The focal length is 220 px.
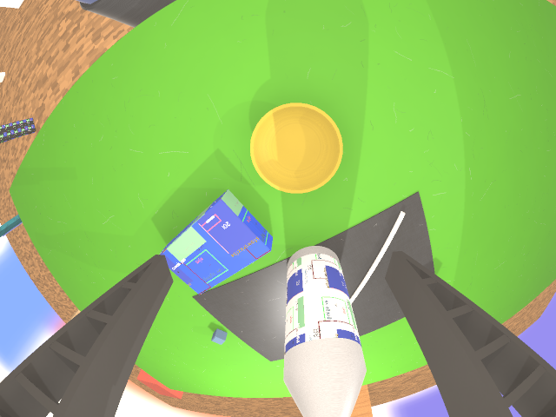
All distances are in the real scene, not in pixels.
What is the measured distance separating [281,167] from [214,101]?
0.092 meters

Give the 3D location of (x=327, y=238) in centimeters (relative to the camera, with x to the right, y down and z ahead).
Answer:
(5.5, 3.4, 24.2)

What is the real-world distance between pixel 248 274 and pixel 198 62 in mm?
250

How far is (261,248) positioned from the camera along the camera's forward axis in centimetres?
21.9

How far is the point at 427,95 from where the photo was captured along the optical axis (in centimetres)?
16.9

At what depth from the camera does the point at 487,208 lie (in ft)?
0.700

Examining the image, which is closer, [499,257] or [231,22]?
[231,22]

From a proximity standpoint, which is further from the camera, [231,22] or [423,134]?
[423,134]

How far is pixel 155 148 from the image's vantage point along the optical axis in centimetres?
20.8

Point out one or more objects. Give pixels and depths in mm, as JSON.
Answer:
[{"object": "block", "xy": [219, 336], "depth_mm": 315}, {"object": "box", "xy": [217, 244], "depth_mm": 220}, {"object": "bottle", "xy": [321, 336], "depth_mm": 138}, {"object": "bowl", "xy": [296, 148], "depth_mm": 199}]

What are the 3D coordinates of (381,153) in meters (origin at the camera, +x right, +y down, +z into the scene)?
(0.104, -0.055, 0.199)

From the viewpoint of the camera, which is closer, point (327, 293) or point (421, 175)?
point (327, 293)

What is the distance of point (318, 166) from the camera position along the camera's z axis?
0.203 m

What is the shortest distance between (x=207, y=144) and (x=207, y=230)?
8.6 centimetres

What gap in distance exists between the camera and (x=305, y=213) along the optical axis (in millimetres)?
231

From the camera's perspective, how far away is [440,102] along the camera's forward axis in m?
0.170

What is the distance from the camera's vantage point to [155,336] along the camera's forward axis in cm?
37.2

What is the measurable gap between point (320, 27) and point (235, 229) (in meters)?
0.212
